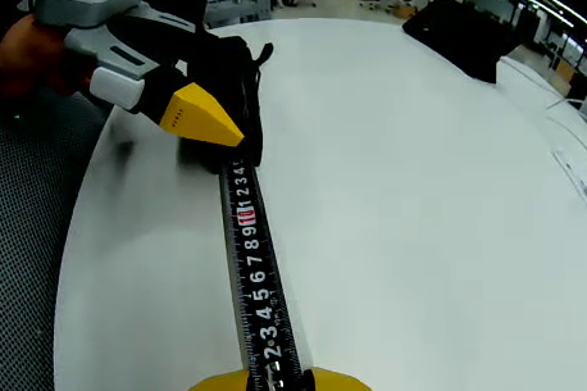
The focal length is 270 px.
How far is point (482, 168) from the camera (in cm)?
19.3
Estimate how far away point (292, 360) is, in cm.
10.9
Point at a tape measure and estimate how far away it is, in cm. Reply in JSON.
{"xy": [265, 327], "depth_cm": 11.6}
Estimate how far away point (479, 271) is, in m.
0.148
